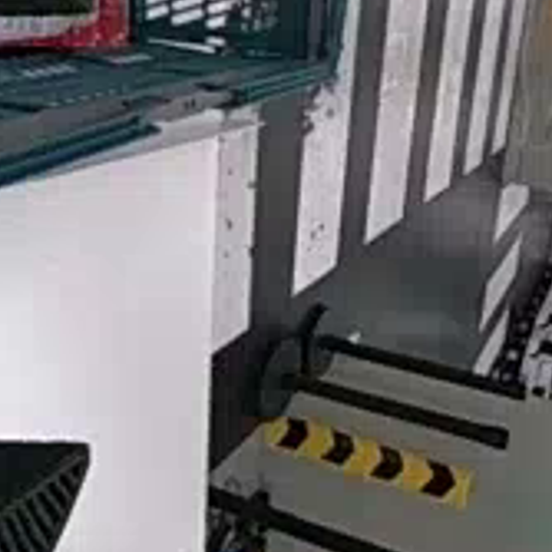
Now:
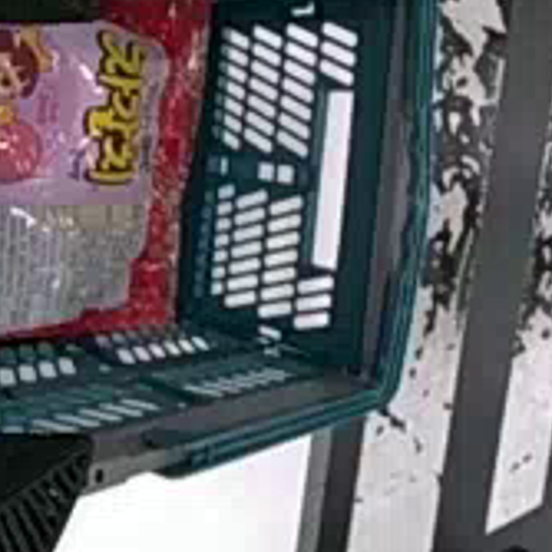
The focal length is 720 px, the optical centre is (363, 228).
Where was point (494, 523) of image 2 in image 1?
[299, 286]
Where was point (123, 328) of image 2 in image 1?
[95, 44]
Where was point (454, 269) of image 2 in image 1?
hidden
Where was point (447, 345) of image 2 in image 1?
[246, 125]
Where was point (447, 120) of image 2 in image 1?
out of view
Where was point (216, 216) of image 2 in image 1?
out of view
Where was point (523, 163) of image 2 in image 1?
out of view
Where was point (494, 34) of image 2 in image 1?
out of view
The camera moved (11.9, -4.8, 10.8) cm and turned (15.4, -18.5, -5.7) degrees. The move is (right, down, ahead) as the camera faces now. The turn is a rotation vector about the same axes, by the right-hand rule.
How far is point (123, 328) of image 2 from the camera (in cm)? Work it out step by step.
Same point in image 1: (95, 44)
Lens distortion: small
Without the rotation = (95, 44) rotated by (-15.4, 18.5, 5.7) degrees = (353, 235)
Disparity in x = 353 - 123 = 230 px
Pixels from centre = 353 - 363 = -10 px
Depth = (focal length * move right - pixels from centre * move ahead) / disparity = (720 * 11.9 - (-10) * 10.8) / 230 = (8568 - (-108)) / 230 = 8676 / 230 = 37.7 cm
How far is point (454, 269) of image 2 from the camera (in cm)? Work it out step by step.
Same point in image 1: hidden, so can't triangulate
Depth by eye ≈ 202.1 cm
